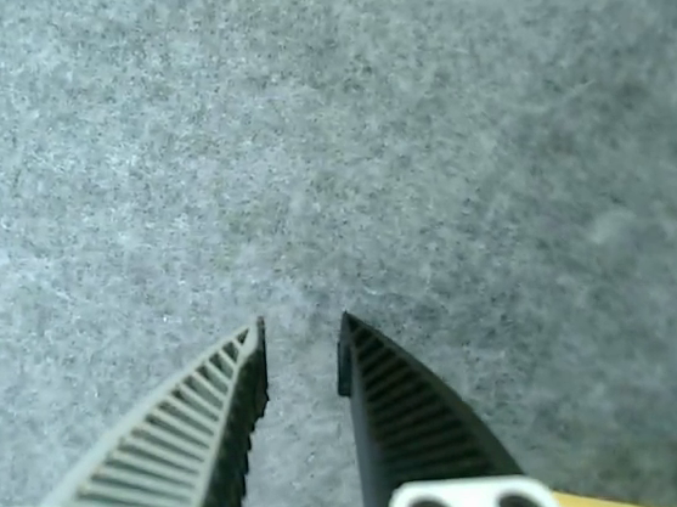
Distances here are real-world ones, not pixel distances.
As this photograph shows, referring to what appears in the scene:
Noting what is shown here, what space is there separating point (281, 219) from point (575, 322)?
0.082 m

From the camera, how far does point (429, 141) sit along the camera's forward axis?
0.488 feet

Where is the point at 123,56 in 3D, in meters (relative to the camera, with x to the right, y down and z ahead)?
(-0.060, -0.055, 0.154)

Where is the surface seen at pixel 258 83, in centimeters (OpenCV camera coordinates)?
(-2.2, -4.6, 15.1)

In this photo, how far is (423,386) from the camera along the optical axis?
103 mm

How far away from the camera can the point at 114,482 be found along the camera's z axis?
3.12 inches

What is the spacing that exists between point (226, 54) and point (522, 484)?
12.7cm

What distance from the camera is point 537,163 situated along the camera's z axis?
14.8 cm

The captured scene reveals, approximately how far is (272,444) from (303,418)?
1.1 cm

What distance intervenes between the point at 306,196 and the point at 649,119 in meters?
0.091

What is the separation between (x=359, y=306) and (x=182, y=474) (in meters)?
0.074

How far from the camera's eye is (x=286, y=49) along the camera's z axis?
0.150m

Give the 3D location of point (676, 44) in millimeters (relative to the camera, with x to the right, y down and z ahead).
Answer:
(88, -54, 149)

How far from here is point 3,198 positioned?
0.510 feet

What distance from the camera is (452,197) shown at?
0.486 ft

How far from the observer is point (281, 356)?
148 millimetres

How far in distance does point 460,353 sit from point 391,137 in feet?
0.196

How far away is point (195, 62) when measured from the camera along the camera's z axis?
0.152 meters
